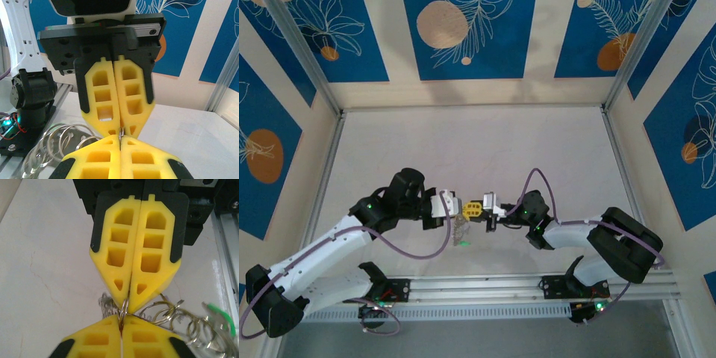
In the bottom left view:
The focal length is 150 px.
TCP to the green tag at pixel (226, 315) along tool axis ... 4 in
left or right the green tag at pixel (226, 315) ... right
